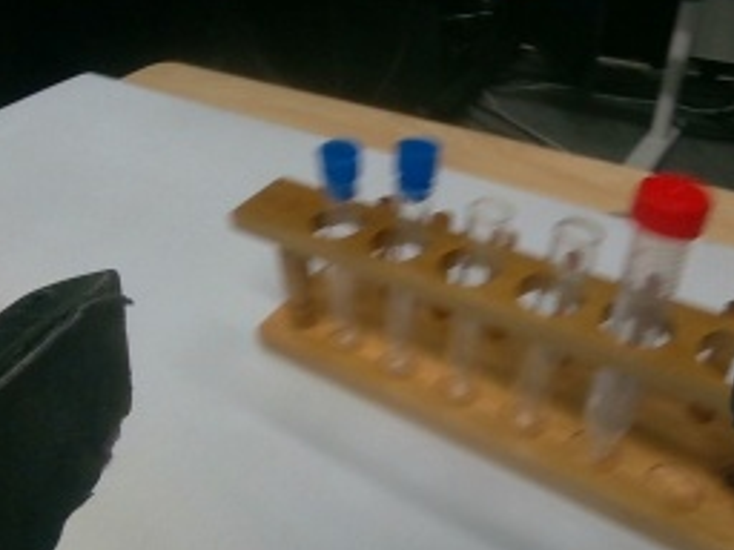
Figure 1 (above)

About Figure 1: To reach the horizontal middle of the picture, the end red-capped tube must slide left.
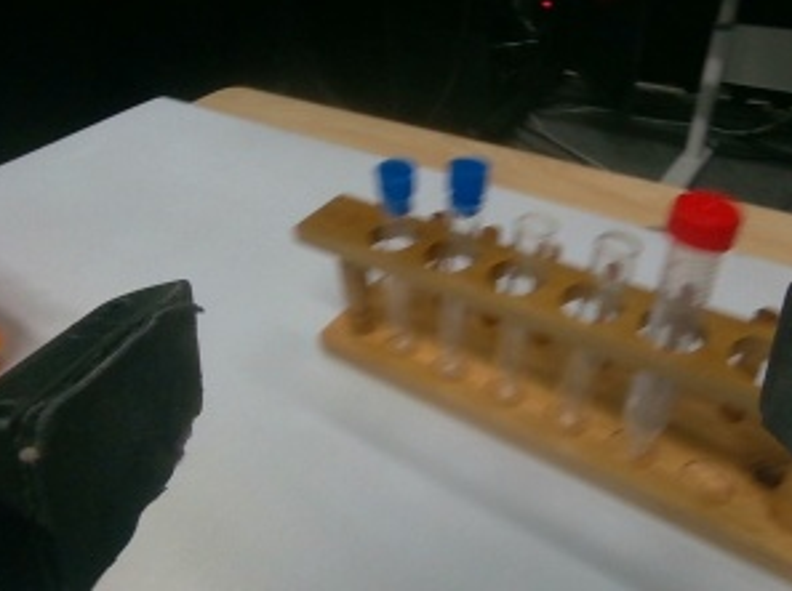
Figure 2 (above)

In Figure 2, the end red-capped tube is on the right.
